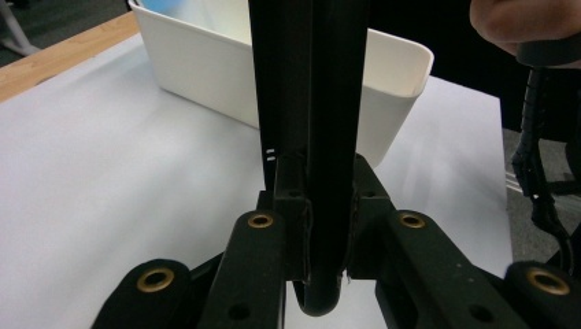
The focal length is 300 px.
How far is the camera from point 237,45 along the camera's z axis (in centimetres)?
24.5

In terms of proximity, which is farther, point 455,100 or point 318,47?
point 455,100

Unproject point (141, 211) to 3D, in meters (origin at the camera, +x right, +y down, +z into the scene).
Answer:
(-0.119, 0.037, 0.236)

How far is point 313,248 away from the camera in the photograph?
0.077m

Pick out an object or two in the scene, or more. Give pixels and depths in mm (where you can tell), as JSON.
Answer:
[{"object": "phone case", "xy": [311, 103]}, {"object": "white bin", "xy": [206, 62], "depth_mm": 275}]

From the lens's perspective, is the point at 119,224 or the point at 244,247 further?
the point at 119,224

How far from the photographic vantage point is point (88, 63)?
363 mm

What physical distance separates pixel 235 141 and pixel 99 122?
0.138 metres

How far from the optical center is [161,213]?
0.779 ft

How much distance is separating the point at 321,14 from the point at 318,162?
3.2 cm

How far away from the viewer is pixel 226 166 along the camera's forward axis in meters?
0.276

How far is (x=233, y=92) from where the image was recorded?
0.286 metres

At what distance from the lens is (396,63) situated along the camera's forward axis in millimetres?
287

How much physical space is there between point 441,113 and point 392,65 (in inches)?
4.85

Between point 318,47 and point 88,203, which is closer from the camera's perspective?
point 318,47

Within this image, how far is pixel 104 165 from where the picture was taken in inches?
10.36

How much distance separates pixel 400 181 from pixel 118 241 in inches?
9.68

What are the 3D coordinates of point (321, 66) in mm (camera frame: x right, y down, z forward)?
(6, -21, 63)
